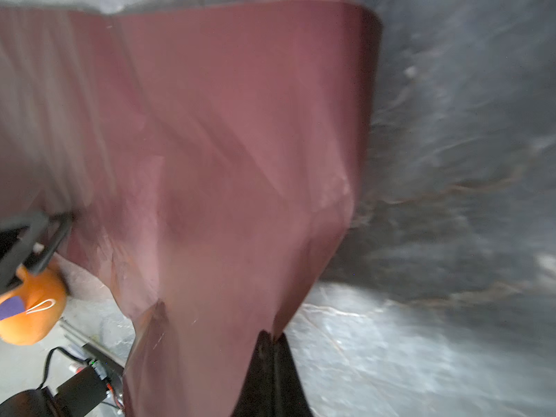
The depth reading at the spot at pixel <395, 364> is 10.6 centimetres.
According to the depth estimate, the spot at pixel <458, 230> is 7.9 centimetres from the camera.
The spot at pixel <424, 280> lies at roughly 9.0 centimetres from the camera.
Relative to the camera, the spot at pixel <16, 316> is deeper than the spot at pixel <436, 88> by 28.6 centimetres.
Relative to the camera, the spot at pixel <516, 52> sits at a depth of 6.2 centimetres.
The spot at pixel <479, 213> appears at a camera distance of 7.5 centimetres.
